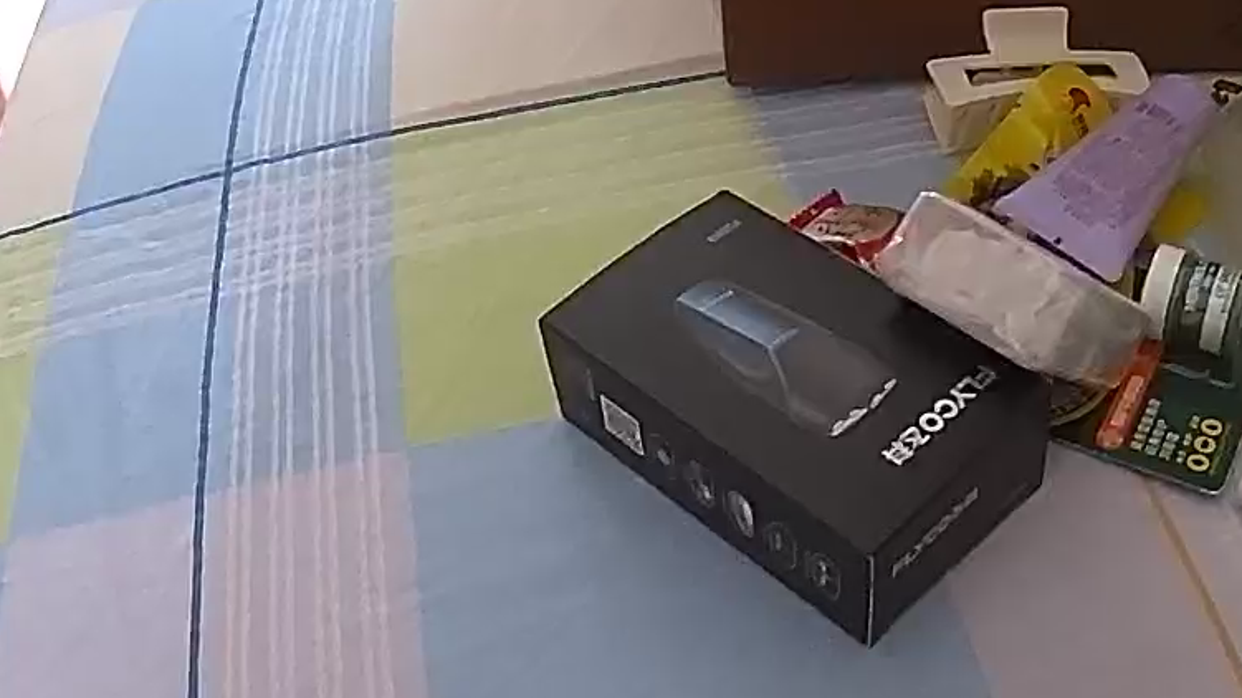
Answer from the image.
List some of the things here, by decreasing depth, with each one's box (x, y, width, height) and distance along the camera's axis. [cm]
1. yellow snack packet: [939, 65, 177, 143]; 44.1 cm
2. purple tube: [994, 74, 223, 209]; 39.1 cm
3. black product box: [541, 194, 508, 449]; 32.5 cm
4. white plastic package: [872, 190, 281, 199]; 32.3 cm

